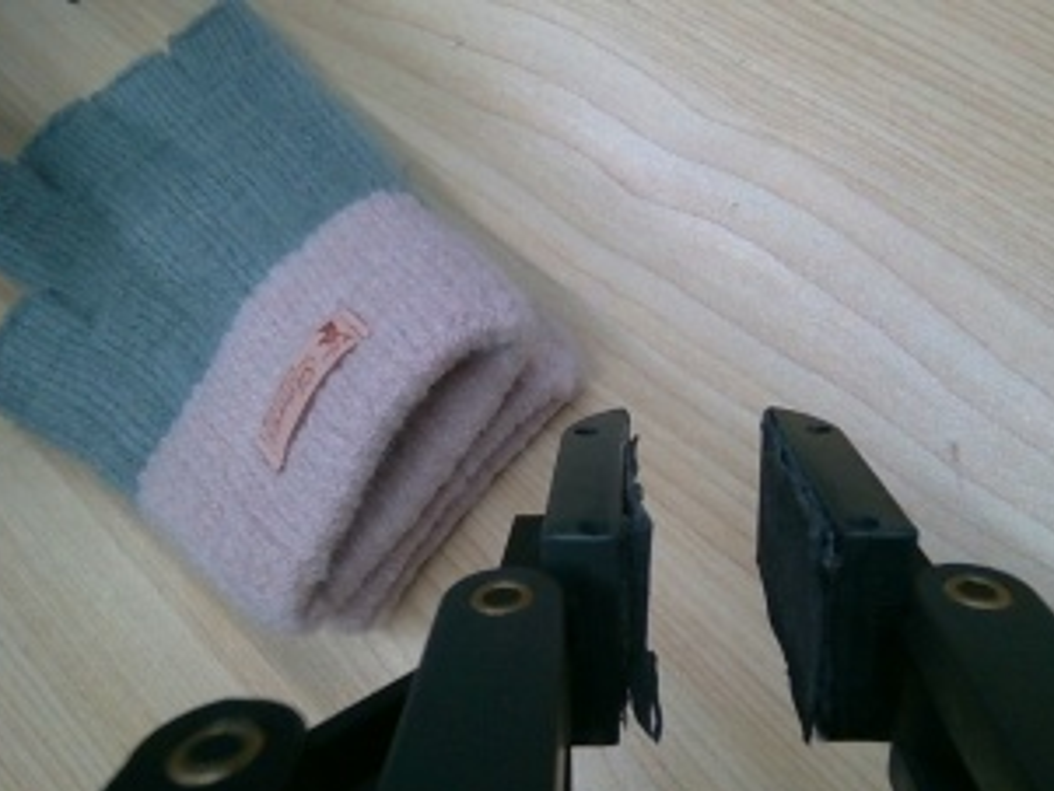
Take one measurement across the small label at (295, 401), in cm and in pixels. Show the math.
Physical span ≈ 3.1 cm
Edges: (263, 453), (351, 313)
Span in pixels = sqrt((351 - 263)^2 + (453 - 313)^2) = 165 px
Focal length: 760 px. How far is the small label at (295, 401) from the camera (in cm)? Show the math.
Distance from the camera = focal length * physical span / span in pixels = 760 * 3.1 / 165 = 14.3 cm
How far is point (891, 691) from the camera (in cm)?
7.4
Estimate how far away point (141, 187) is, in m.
0.190
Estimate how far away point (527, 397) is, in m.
0.159
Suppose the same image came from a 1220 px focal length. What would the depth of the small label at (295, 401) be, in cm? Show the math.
Distance from the camera = focal length * physical span / span in pixels = 1220 * 3.1 / 165 = 22.9 cm
